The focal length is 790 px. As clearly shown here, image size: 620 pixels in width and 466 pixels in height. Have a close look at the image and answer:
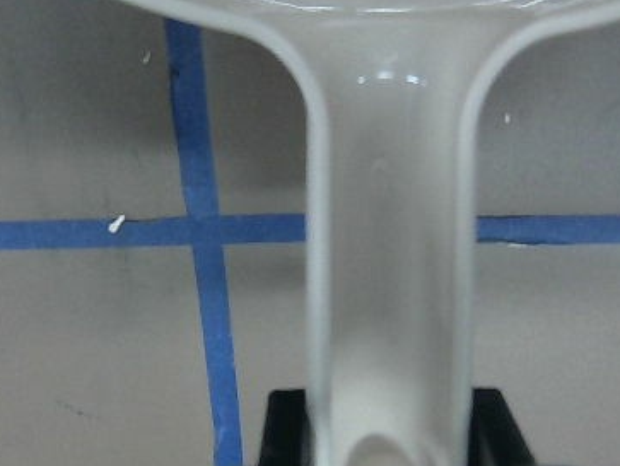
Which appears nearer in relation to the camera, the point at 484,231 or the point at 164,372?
the point at 484,231

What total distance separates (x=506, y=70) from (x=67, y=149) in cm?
13.4

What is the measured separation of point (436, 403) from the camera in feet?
0.50

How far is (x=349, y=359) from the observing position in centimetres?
15.7

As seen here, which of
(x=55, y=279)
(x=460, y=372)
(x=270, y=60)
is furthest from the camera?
(x=55, y=279)

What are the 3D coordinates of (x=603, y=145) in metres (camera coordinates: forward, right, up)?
(0.240, 0.089, 0.027)

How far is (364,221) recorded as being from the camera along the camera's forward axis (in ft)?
0.52

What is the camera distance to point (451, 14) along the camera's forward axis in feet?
0.54

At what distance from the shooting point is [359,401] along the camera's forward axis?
0.16 m

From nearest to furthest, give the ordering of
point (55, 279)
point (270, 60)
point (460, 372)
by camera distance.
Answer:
point (460, 372) → point (270, 60) → point (55, 279)

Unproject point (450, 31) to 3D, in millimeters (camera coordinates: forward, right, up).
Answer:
(157, 28, 40)

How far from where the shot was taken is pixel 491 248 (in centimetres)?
25.2

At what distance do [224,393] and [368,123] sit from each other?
14.5 cm

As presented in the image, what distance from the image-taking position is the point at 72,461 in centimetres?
28.3

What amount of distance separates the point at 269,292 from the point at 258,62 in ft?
0.24

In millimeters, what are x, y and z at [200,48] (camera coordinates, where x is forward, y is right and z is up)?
(234, -32, 54)

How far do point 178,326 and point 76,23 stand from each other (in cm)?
10.0

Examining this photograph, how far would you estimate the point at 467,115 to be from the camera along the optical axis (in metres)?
0.15

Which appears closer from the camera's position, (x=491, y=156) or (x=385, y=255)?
(x=385, y=255)

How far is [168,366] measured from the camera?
27.0cm

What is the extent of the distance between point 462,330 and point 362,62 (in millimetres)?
57

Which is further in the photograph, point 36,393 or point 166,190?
point 36,393

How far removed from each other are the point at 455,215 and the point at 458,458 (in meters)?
0.05
